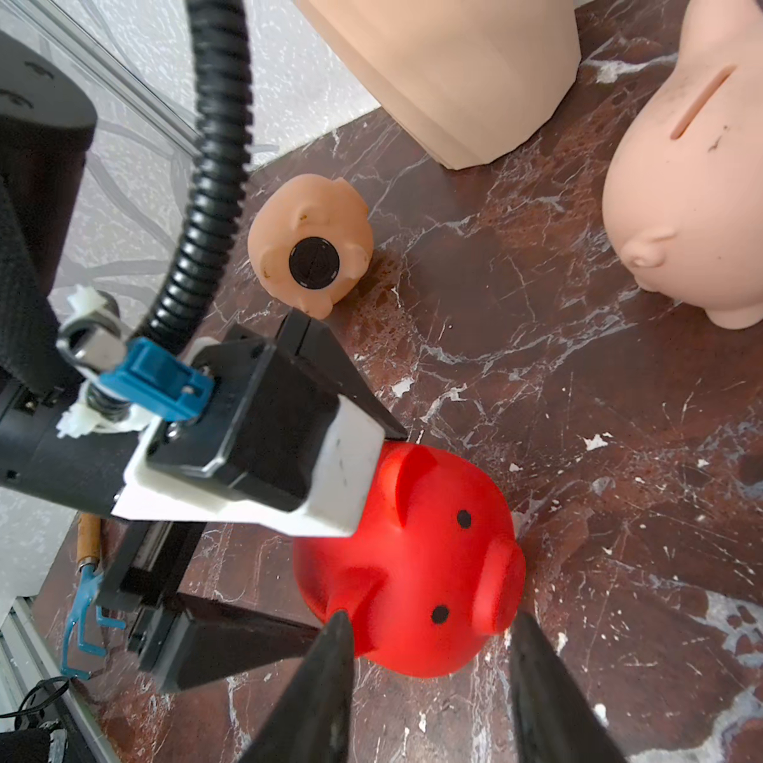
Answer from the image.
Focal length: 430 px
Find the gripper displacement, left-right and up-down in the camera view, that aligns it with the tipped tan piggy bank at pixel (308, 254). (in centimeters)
10.9 centimetres to the left, 1.4 centimetres up
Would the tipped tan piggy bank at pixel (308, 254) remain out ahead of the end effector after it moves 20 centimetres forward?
yes
